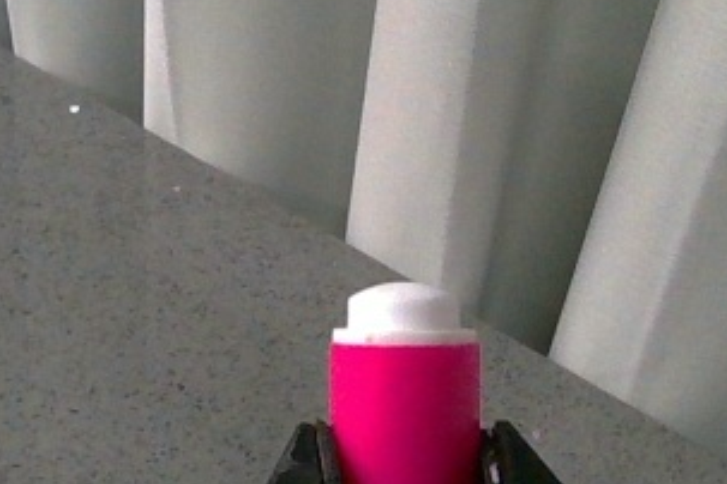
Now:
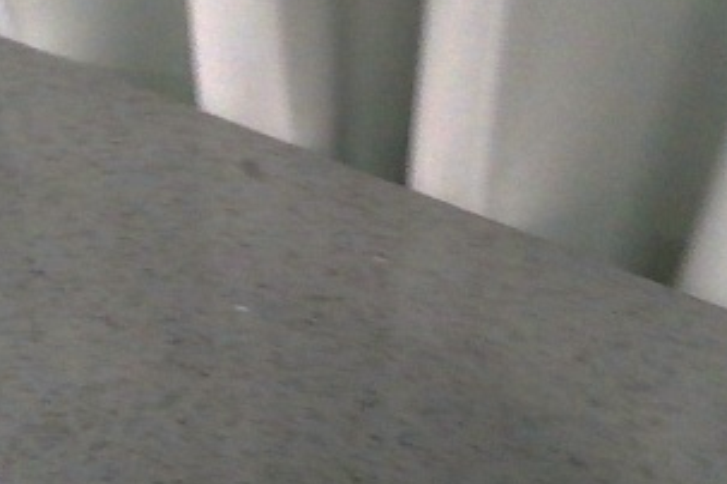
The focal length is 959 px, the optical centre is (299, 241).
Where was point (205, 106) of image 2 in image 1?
[355, 242]
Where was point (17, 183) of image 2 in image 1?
[166, 290]
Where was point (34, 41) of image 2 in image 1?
[195, 150]
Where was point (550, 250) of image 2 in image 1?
[696, 452]
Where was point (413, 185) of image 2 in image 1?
[558, 359]
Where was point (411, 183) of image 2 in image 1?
[555, 356]
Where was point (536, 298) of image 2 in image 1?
out of view
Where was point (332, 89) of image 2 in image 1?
[487, 248]
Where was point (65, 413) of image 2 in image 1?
out of view
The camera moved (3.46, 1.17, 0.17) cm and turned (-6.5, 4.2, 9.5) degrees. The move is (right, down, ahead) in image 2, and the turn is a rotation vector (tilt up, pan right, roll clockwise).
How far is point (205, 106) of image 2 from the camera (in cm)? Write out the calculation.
Match in image 1: (355, 242)
Lens distortion: small
Corrected for the turn = (355, 242) rotated by (6.5, -4.2, -9.5) degrees = (275, 130)
Parallax in x = 275 - 205 = 70 px
Pixels from centre = 275 - 299 = -24 px
Depth = (focal length * move right - pixels from centre * move ahead) / parallax = (959 * 3.46 - (-24) * 0.17) / 70 = (3318.14 - (-4.08)) / 70 = 3322.22 / 70 = 47.5 cm
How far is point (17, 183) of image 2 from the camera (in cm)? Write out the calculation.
Match in image 1: (166, 290)
Lens distortion: small
Corrected for the turn = (166, 290) rotated by (6.5, -4.2, -9.5) degrees = (95, 209)
Parallax in x = 95 - 17 = 78 px
Pixels from centre = 95 - 299 = -204 px
Depth = (focal length * move right - pixels from centre * move ahead) / parallax = (959 * 3.46 - (-204) * 0.17) / 78 = (3318.14 - (-34.68)) / 78 = 3352.82 / 78 = 43.0 cm
